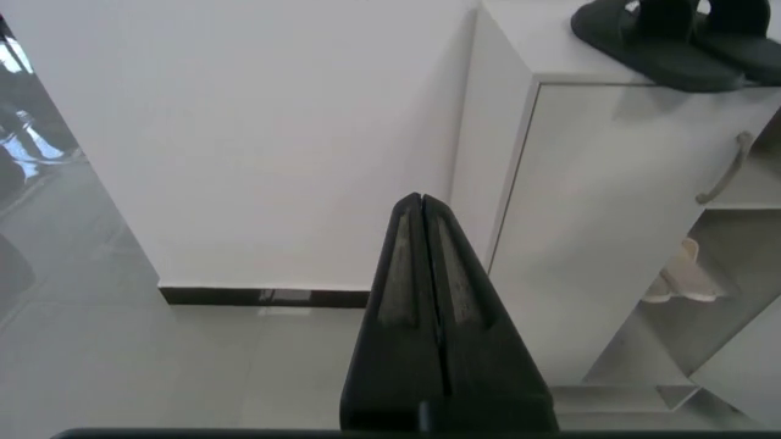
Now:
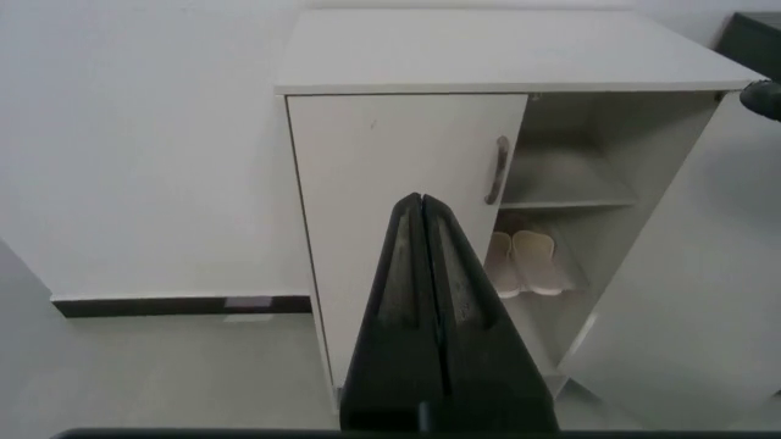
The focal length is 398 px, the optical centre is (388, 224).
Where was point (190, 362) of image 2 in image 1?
[295, 355]
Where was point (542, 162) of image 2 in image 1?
hidden
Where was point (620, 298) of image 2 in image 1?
out of view
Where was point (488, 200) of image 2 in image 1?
[702, 199]
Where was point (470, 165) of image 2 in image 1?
[704, 160]
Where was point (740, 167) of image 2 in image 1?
out of view
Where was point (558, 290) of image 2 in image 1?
[713, 297]
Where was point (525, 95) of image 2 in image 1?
out of view
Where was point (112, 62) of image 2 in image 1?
[279, 48]
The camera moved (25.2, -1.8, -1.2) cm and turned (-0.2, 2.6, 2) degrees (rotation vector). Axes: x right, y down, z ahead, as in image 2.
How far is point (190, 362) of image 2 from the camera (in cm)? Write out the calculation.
Same point in image 1: (295, 355)
Lens distortion: small
With the camera's turn undone = (295, 355) rotated by (0.2, -2.6, -2) degrees = (281, 358)
Parallax in x = 281 - 190 = 91 px
Pixels from centre = 281 - 388 = -107 px
Depth = (focal length · move right - pixels from centre · move ahead) / parallax = (398 · 25.2 - (-107) · (-1.2)) / 91 = (10029.6 - 128.4) / 91 = 9901.2 / 91 = 108.8 cm
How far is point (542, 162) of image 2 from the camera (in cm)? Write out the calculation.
Same point in image 1: hidden, so can't triangulate
Estimated depth ≈ 74.9 cm
